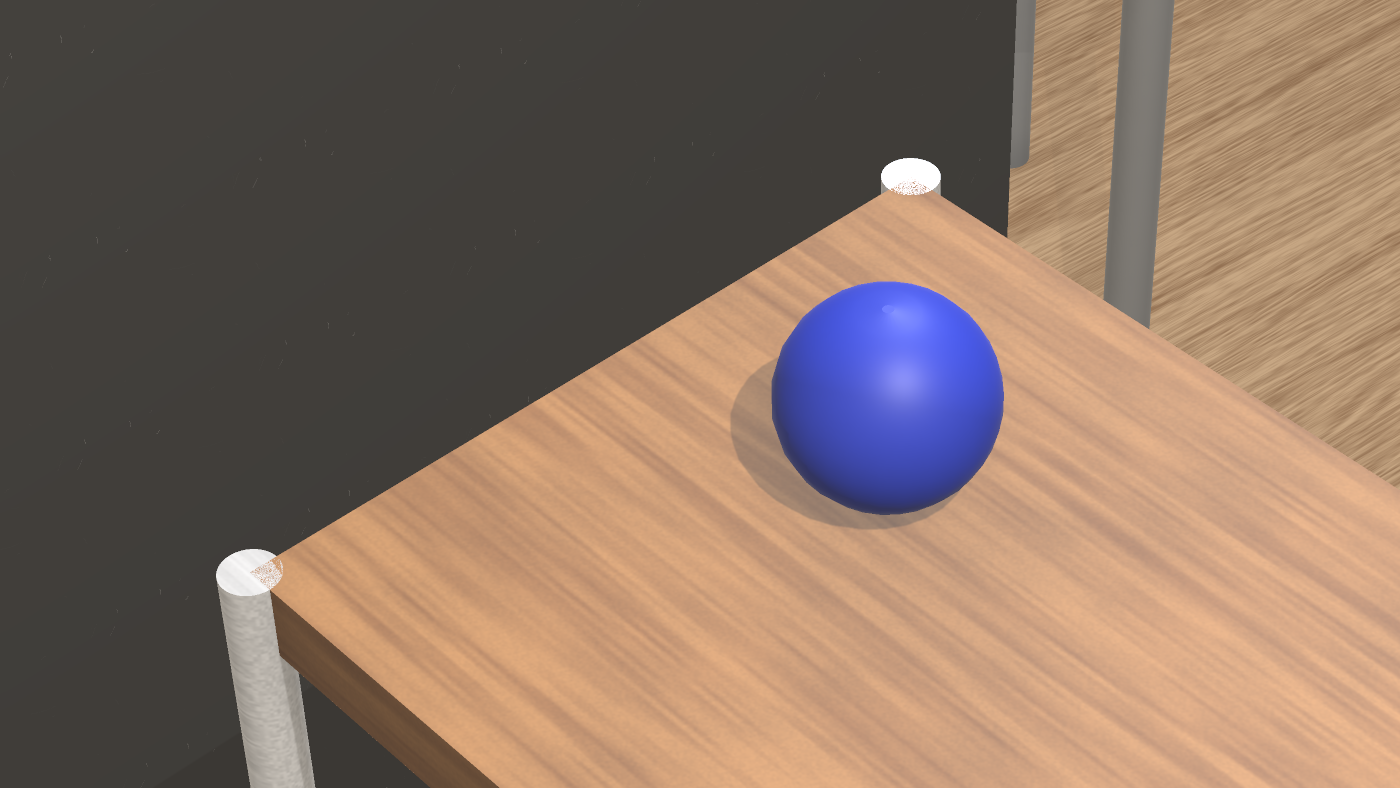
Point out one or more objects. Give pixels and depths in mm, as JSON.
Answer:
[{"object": "ball", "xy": [887, 398], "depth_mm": 589}]

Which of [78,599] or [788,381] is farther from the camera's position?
[78,599]

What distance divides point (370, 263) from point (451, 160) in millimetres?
32

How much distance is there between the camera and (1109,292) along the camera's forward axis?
205.8 cm

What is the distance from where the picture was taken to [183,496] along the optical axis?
2.888 feet

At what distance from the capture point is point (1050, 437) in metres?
0.63

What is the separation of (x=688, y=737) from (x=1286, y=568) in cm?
10.8

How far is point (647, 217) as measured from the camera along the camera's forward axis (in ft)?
3.07

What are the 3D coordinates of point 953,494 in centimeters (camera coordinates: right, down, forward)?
(4.4, 1.7, 62.0)

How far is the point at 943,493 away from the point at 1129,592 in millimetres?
35

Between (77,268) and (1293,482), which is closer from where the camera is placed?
(1293,482)

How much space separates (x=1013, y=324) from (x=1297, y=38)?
6.468 feet

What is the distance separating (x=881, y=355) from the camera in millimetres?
590

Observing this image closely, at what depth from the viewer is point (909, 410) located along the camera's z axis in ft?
1.93

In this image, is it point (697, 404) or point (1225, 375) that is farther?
point (1225, 375)

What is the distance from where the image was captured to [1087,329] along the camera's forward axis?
2.137ft

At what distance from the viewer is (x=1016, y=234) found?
2415mm

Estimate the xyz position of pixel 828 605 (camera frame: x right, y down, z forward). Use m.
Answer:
(0.022, 0.036, 0.600)
